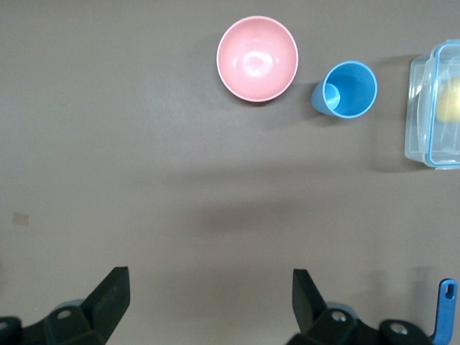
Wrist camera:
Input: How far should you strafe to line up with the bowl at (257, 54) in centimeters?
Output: 6.0 cm to the right.
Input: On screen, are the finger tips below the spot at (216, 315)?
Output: No.
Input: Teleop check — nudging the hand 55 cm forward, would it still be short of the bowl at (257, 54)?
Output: No.
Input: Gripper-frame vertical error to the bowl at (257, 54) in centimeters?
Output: 23.2 cm up.
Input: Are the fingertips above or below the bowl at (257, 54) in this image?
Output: Below.
